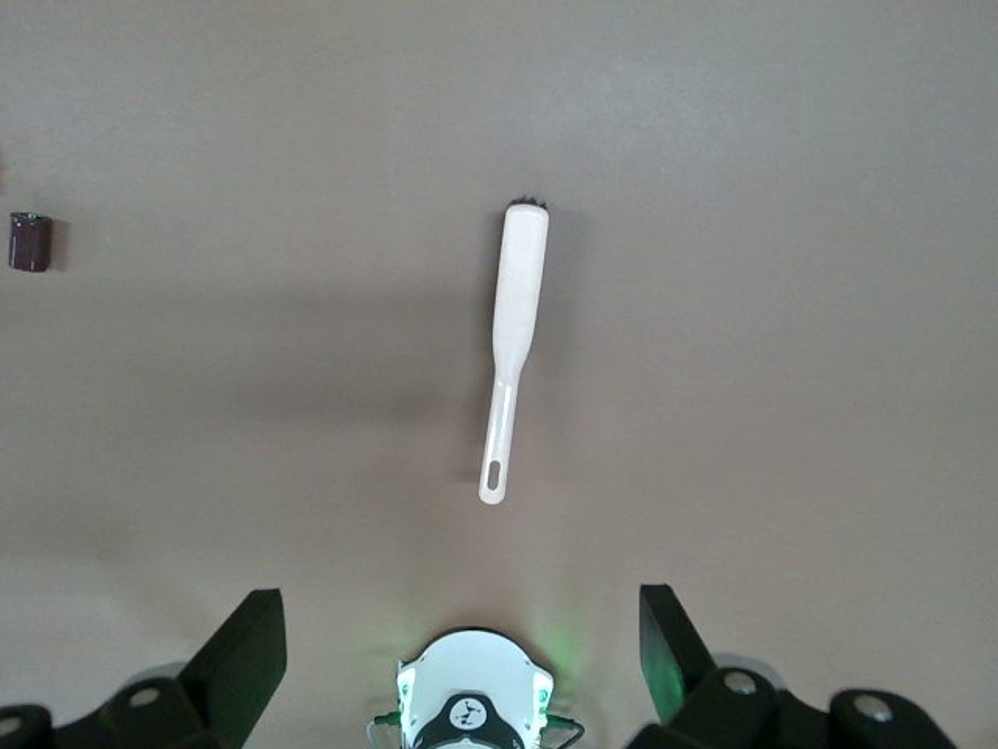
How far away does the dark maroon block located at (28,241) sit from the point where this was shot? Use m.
Looks like 0.580 meters.
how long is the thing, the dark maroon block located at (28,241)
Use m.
It's about 0.057 meters long.
